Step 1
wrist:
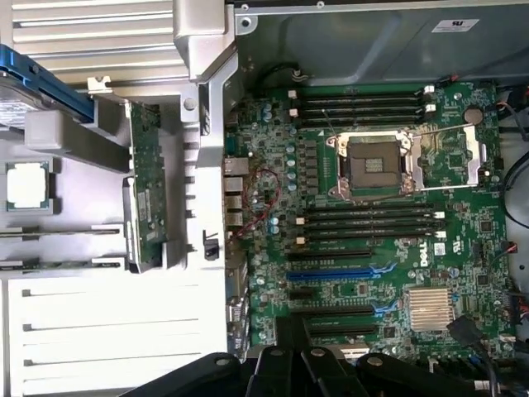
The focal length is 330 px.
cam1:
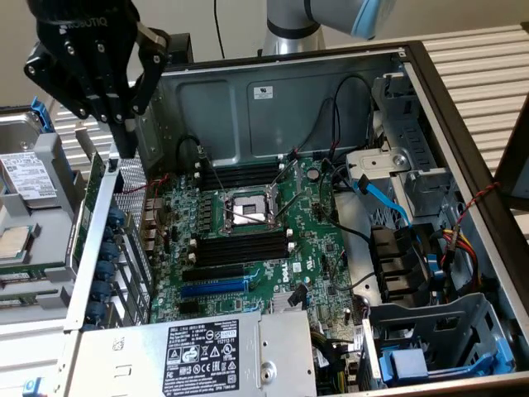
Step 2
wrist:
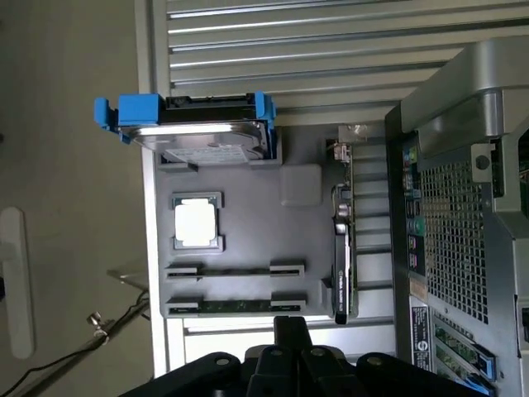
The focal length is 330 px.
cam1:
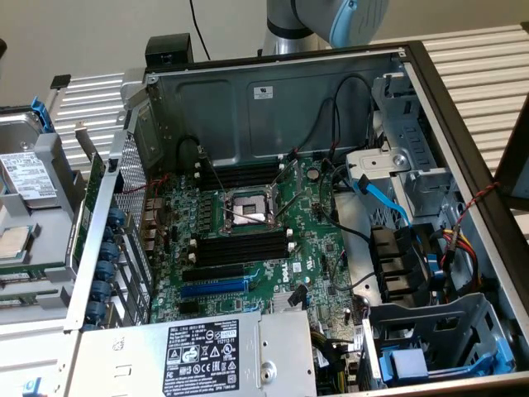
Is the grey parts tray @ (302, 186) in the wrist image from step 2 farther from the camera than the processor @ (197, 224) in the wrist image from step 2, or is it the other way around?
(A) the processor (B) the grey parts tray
(A)
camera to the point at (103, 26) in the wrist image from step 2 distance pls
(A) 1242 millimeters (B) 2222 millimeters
(A)
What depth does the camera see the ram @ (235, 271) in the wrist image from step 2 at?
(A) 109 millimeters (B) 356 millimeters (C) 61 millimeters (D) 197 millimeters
(B)
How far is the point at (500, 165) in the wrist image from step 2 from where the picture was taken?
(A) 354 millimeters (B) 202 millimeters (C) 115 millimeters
(B)
